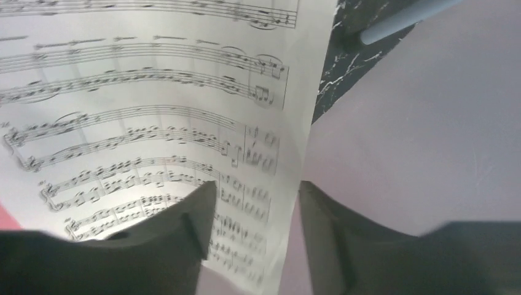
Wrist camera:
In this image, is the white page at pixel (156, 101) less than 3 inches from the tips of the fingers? No
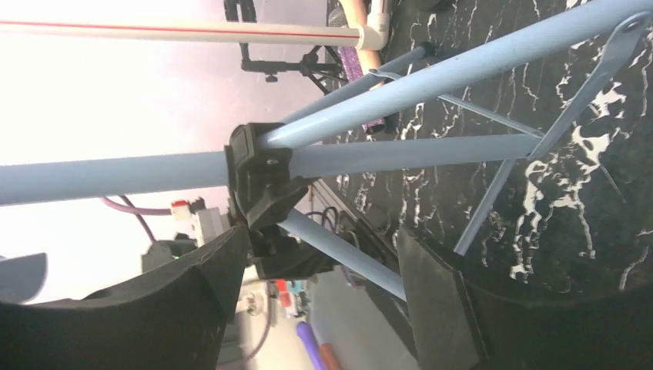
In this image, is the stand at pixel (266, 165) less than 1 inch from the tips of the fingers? No
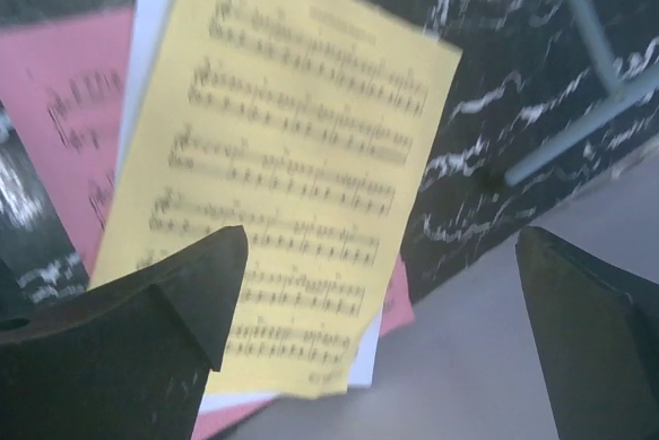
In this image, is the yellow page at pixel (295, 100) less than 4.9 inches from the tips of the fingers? No
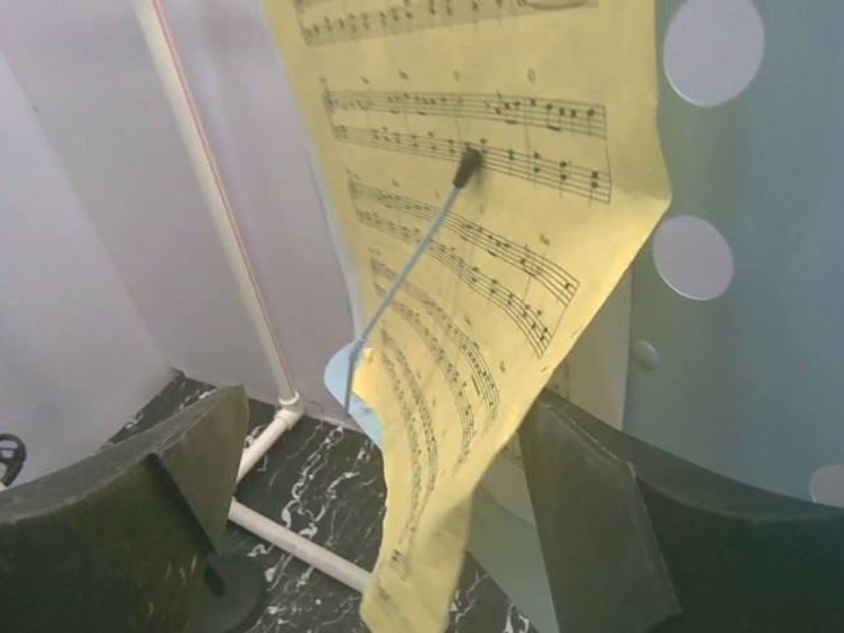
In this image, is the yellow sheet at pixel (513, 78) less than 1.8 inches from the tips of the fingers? No
